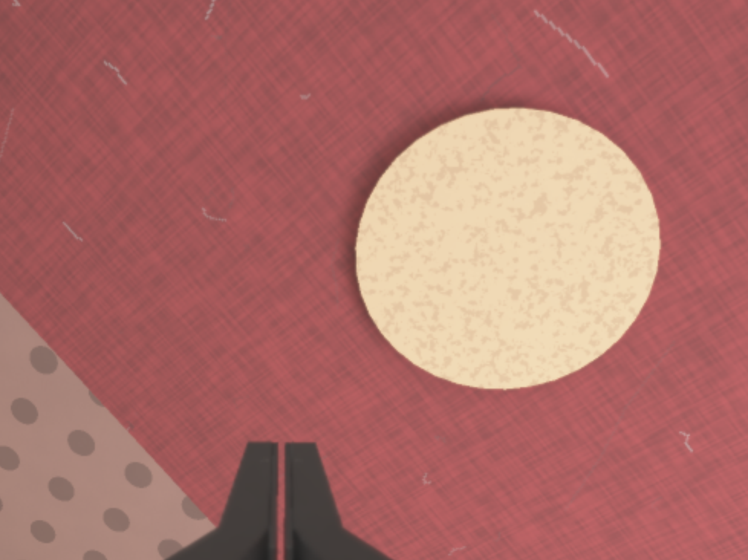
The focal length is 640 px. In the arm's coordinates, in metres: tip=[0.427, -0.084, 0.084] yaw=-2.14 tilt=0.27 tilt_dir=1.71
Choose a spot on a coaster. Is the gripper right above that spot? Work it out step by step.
Coaster: at (507, 248)
Where the gripper would land: (354, 282)
Offset right in the picture ≈ 0.045 m
Offset up in the picture ≈ 0.015 m
Picture right, in the arm's axes = (cos(yaw), sin(yaw)) = (cos(-2.14), sin(-2.14)) = (-0.539, -0.842)
Picture up, in the arm's axes = (-sin(yaw), cos(yaw)) = (0.842, -0.539)
Move = offset right * picture right + offset up * picture up = 0.045 * (-0.539, -0.842) + 0.015 * (0.842, -0.539) = (-0.012, -0.046) m
Goal = tip + move = (0.427, -0.084) + (-0.012, -0.046) = (0.415, -0.130) m
Distance to move = sqrt((-0.012)^2 + (-0.046)^2) = 0.048 m
Lined up (within 0.02 m)? 0.048 >= 0.02, so no
